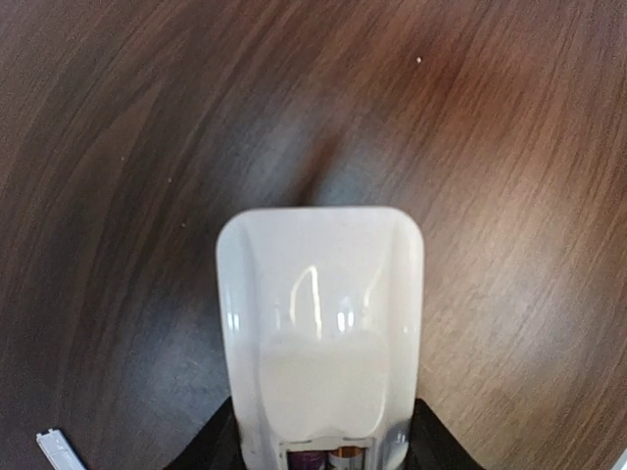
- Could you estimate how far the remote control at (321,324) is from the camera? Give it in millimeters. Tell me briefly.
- 72 millimeters from the camera.
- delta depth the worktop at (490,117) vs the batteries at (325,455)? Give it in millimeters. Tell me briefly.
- Around 24 millimeters, I think.
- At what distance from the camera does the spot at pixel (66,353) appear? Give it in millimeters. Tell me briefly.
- Approximately 100 millimeters.
